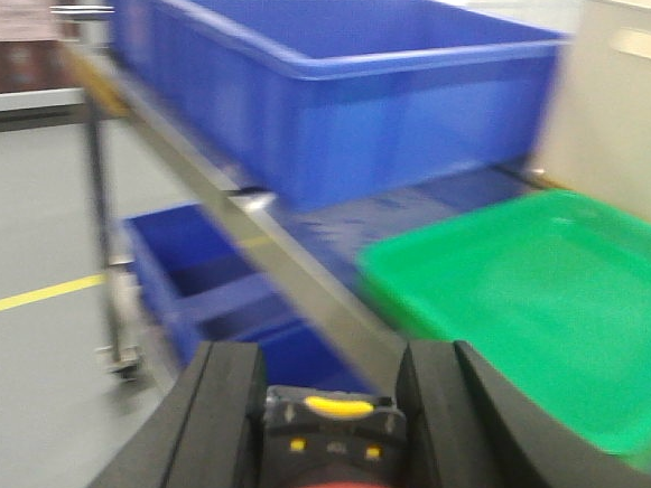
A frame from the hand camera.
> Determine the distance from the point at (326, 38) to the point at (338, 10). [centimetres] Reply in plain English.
About 4.6 cm apart.
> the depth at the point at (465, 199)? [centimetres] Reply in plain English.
I'd estimate 66.5 cm.
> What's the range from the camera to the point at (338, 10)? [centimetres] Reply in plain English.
Close to 86.8 cm.
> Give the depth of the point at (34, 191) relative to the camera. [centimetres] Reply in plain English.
About 239.2 cm from the camera.
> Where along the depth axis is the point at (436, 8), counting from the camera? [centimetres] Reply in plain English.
92.0 cm, roughly.
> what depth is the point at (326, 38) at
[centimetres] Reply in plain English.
Around 88.0 cm.
